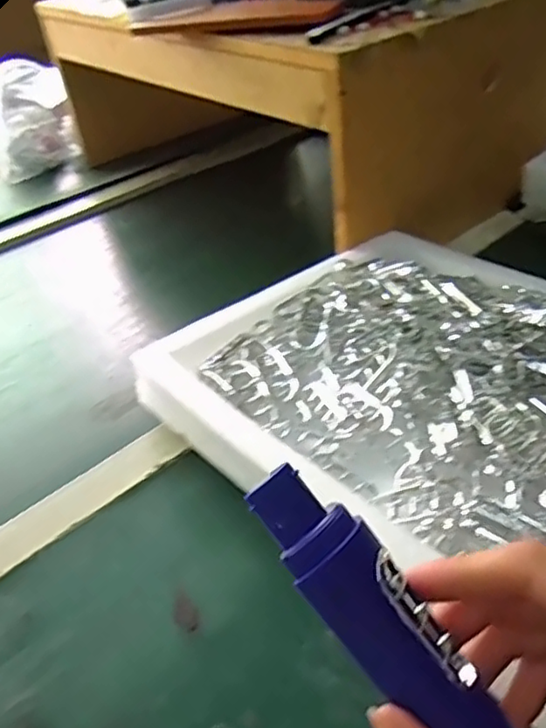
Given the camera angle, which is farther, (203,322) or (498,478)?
(203,322)

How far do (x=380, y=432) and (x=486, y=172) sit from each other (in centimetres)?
42.2

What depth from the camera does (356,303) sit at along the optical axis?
505 millimetres

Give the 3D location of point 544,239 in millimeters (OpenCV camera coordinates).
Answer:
(279, -128, 668)

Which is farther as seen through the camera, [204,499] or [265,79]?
[265,79]

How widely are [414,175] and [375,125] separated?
0.080 metres

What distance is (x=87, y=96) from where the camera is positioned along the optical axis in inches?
35.97

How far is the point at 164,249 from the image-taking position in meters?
0.894

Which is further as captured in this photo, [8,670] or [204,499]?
[204,499]

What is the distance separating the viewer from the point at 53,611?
368mm

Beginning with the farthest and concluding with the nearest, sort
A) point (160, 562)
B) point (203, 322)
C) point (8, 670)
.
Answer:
1. point (203, 322)
2. point (160, 562)
3. point (8, 670)

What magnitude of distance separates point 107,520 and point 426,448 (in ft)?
0.675

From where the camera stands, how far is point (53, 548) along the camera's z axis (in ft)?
1.333

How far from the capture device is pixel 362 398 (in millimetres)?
427

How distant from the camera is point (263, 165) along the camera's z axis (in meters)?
0.911

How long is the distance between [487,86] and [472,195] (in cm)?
11.1

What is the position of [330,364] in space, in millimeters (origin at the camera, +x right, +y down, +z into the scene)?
(41, 0, 464)

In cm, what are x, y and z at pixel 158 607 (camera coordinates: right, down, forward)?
(-6.4, 13.7, 36.4)

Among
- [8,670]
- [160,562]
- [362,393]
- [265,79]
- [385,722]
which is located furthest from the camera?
[265,79]

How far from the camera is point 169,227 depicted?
0.903 meters

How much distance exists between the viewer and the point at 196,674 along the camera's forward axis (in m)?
0.332

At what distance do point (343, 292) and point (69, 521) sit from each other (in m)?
0.262

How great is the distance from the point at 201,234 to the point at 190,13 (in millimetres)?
278
